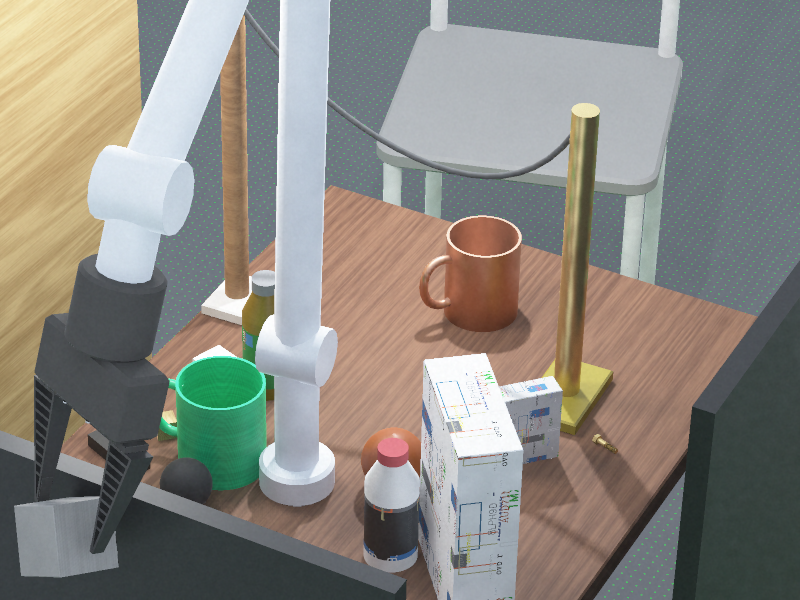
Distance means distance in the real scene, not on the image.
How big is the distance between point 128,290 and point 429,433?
553 mm

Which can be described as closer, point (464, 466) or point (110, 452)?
point (110, 452)

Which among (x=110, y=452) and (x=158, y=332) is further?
(x=158, y=332)

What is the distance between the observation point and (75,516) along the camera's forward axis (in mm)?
2199

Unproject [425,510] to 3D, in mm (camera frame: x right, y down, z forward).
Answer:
(25, 206, 2648)

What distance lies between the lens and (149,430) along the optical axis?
2143mm

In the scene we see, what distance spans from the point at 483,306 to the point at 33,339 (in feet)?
1.99

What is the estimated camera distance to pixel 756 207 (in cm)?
489.4

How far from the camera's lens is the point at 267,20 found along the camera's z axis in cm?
541.9

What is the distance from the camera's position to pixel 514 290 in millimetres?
2987

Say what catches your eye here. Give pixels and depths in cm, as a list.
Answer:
- box [468, 481]: 247.3 cm
- mug [221, 418]: 270.8 cm

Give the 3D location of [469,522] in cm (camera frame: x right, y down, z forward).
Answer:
(6.4, 20.6, 250.2)

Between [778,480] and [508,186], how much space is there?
2561 mm

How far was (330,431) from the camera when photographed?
2845 millimetres

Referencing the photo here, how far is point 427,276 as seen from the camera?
2959 millimetres

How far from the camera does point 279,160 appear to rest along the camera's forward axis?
254.7 centimetres

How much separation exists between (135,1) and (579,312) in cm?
76.0
